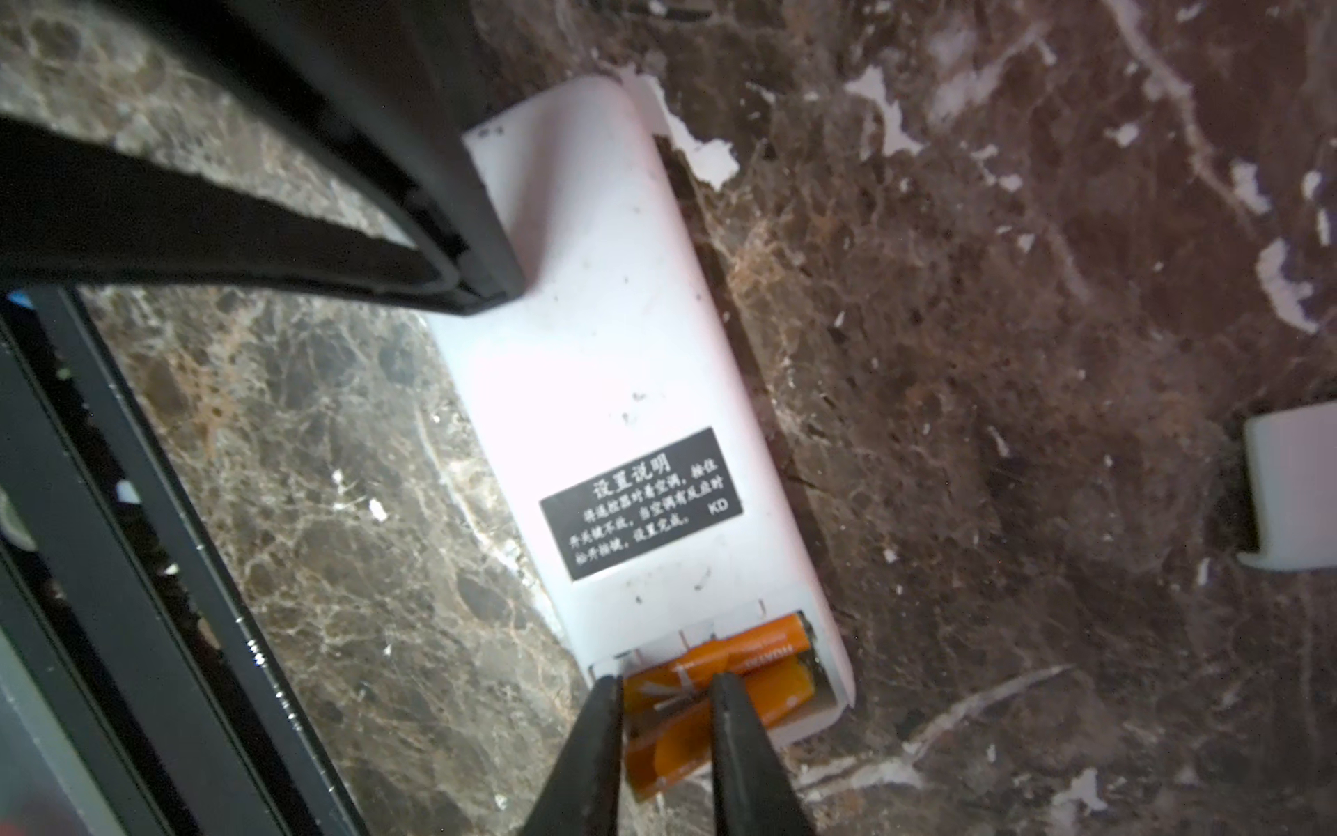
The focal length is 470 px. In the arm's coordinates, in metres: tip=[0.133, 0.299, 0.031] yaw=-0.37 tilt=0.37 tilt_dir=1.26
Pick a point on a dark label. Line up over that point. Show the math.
Dark label: pixel (661, 497)
Going straight down, the gripper lands at: (657, 703)
Gap right in the image ≈ 0.001 m
Gap up in the image ≈ 0.039 m
Image right, in the arm's axes = (cos(yaw), sin(yaw)) = (cos(-0.37), sin(-0.37)) = (0.932, -0.362)
Image up, in the arm's axes = (-sin(yaw), cos(yaw)) = (0.362, 0.932)
Move = gap right * image right + gap up * image up = 0.001 * (0.932, -0.362) + 0.039 * (0.362, 0.932) = (0.015, 0.036) m
New position = tip + move = (0.133, 0.299) + (0.015, 0.036) = (0.148, 0.335) m
Length of the move = sqrt(0.015^2 + 0.036^2) = 0.039 m
Lined up before the move (within 0.02 m)? 0.039 >= 0.02, so no
